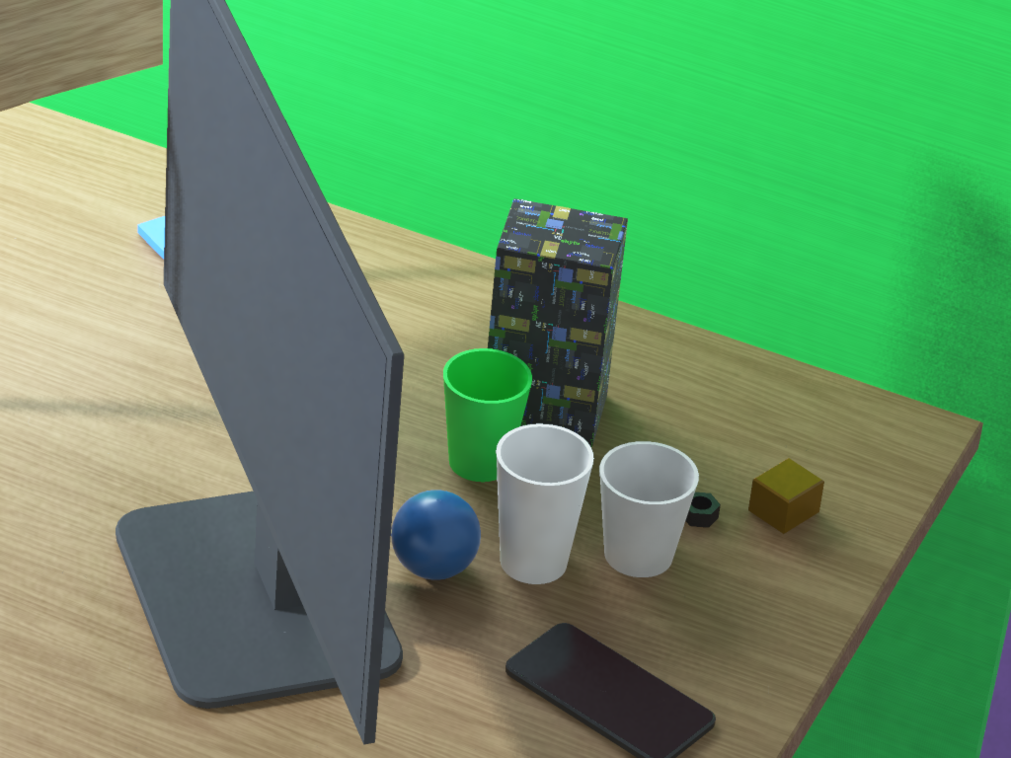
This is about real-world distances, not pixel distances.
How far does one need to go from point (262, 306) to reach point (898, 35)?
0.723 metres

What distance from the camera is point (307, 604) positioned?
256.3 centimetres

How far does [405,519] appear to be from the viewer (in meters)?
2.723

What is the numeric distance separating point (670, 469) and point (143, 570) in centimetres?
40.2

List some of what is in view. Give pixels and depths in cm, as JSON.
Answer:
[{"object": "phone", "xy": [610, 693], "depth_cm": 265.9}, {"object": "monitor", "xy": [276, 402], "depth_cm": 256.3}]

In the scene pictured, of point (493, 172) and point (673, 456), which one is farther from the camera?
point (493, 172)

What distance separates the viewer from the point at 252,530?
9.084ft

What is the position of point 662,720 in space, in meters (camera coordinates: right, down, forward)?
(0.113, 0.245, 2.640)

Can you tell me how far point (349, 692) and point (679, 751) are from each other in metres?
0.272

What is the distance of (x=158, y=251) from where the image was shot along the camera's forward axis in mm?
3049

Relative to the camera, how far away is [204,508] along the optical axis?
2.785 meters

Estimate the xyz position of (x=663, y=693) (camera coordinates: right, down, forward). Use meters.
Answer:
(0.114, 0.227, 2.663)

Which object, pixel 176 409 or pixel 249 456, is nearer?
pixel 249 456

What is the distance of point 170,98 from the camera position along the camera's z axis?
274.7cm

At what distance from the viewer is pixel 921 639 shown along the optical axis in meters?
3.381

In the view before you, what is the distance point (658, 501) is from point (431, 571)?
0.175 metres

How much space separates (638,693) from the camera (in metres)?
2.661

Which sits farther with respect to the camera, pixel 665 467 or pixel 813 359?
pixel 813 359
